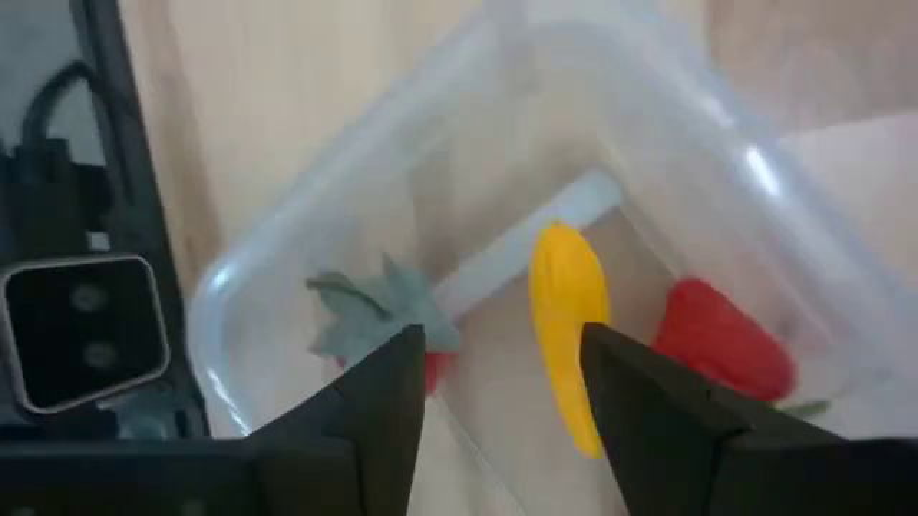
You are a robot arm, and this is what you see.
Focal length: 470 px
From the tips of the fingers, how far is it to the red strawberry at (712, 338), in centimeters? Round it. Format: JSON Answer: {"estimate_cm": 5}
